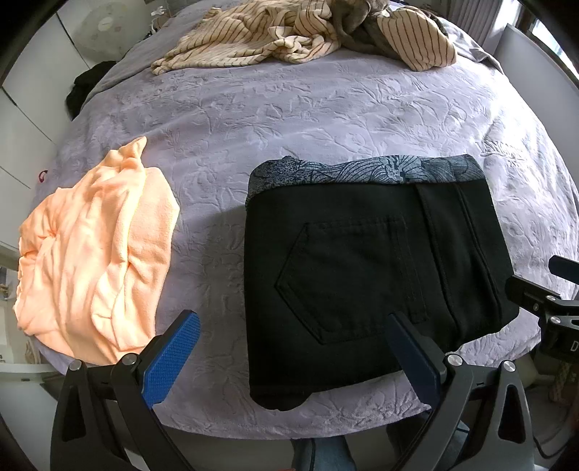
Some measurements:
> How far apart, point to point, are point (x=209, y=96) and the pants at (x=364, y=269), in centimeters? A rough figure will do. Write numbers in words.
thirty-eight centimetres
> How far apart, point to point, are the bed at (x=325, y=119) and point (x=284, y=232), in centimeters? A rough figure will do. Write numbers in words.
twenty-one centimetres
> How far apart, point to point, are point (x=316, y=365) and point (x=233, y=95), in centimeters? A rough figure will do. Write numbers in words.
thirty-nine centimetres
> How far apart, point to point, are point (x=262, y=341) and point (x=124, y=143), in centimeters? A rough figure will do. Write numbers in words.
forty-three centimetres
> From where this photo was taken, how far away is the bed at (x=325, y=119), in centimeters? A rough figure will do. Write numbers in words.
twenty-eight centimetres
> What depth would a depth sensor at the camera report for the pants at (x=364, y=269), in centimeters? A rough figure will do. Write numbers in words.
seventeen centimetres
